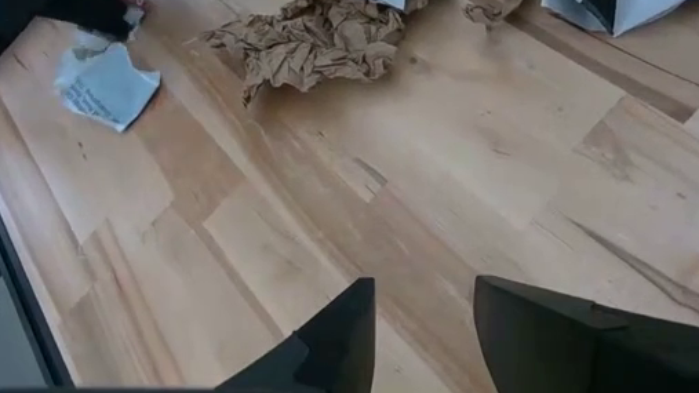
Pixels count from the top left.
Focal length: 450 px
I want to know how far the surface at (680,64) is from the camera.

About 21.3 cm.

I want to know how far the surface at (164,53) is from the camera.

About 38.1 cm.

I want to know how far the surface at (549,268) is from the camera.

About 21.0 cm.

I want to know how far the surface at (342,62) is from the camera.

About 27.8 cm.

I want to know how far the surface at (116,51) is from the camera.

About 36.0 cm.

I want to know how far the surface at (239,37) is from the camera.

About 31.8 cm.

